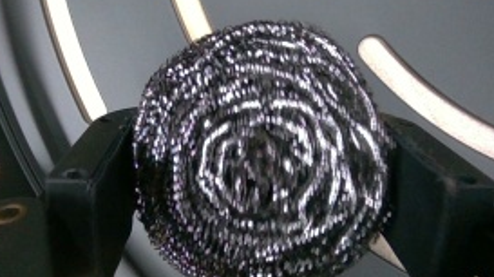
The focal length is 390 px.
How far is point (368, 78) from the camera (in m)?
0.114
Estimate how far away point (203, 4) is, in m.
0.120
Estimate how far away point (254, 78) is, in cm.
6.7
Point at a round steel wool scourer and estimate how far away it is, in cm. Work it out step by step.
Pixel: (263, 142)
Endpoints: (136, 158), (386, 158)
Apparent size = 386 - 136 = 250 px
Real size ≈ 4.4 cm
Distance = focal length × real size / apparent size = 390 × 4.4 / 250 = 6.9 cm
